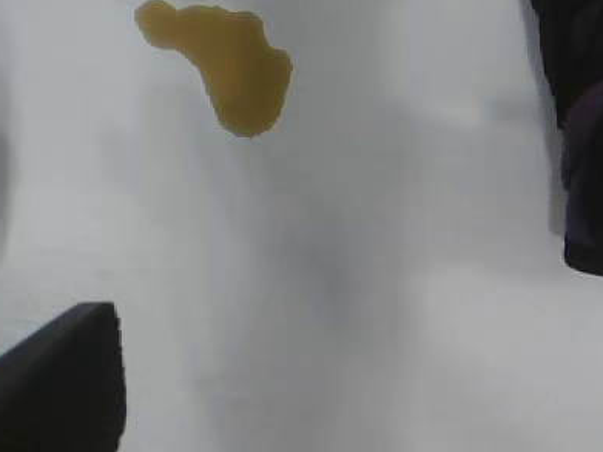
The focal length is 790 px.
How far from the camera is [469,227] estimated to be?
0.266 metres

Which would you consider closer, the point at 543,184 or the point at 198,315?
the point at 543,184

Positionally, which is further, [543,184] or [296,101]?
[296,101]

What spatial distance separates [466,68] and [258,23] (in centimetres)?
8.3

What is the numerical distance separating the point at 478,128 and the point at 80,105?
173mm

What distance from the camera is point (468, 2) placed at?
25.7 cm

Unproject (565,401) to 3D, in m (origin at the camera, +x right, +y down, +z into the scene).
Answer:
(0.086, 0.057, 0.258)

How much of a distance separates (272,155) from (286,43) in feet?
0.138

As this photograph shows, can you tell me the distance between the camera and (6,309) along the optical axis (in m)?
0.373

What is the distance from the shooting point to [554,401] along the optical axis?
0.259 metres

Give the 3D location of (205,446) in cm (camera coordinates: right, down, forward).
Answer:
(-3.7, 8.6, 32.8)

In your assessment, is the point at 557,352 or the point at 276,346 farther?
the point at 276,346

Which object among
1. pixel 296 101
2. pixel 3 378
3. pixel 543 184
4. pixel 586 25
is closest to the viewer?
pixel 3 378

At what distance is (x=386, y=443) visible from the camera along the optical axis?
290 mm

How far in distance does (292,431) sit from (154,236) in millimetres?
94

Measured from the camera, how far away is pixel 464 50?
0.850ft

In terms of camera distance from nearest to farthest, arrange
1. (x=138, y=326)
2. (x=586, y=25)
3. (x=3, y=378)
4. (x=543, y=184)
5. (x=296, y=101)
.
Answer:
(x=3, y=378)
(x=586, y=25)
(x=543, y=184)
(x=296, y=101)
(x=138, y=326)

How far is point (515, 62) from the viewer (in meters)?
0.251

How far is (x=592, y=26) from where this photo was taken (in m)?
0.210

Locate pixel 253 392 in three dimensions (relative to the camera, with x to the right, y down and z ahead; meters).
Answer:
(-0.018, 0.063, 0.315)

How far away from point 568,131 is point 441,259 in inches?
2.63

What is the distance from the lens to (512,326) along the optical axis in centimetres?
26.3

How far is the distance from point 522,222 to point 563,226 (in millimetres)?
14
